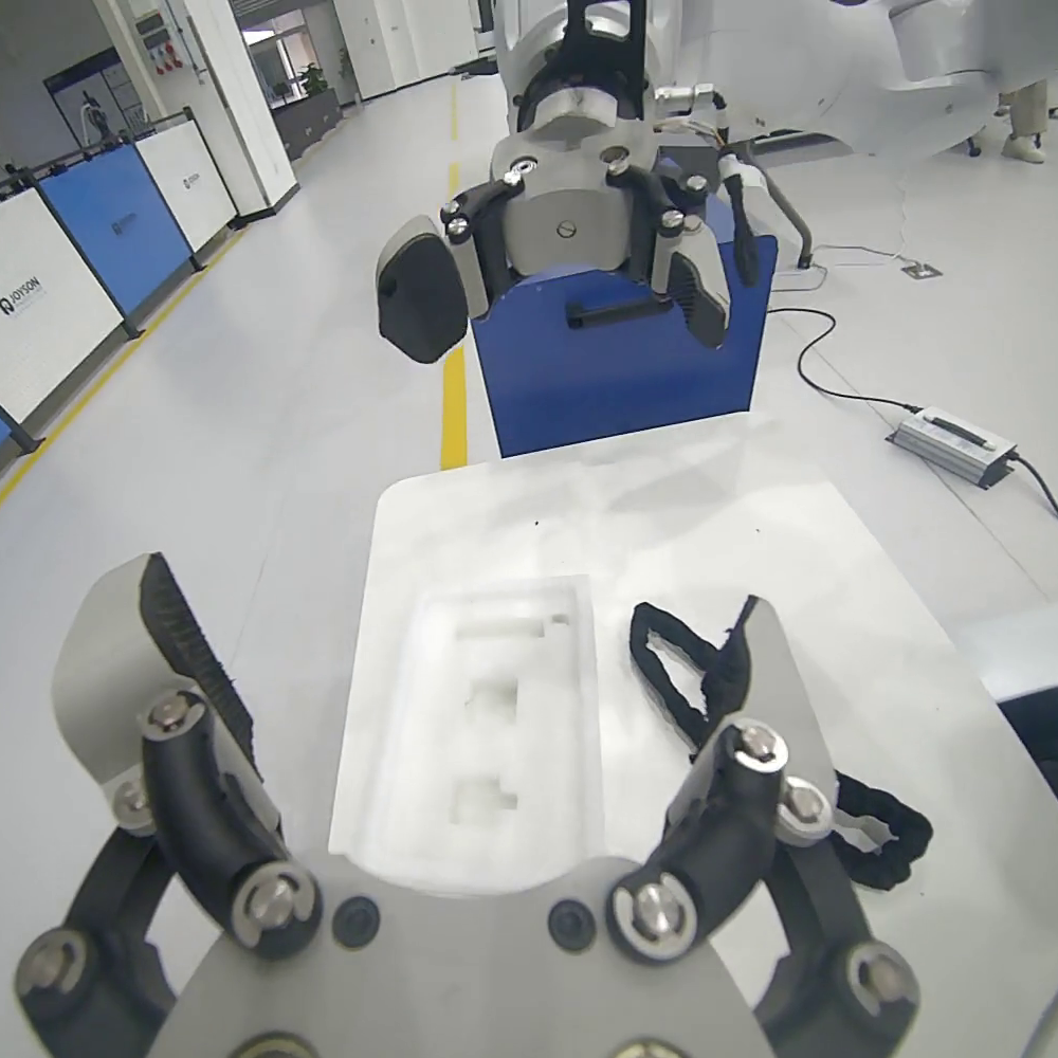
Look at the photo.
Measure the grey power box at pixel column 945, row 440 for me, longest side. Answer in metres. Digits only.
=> 0.29
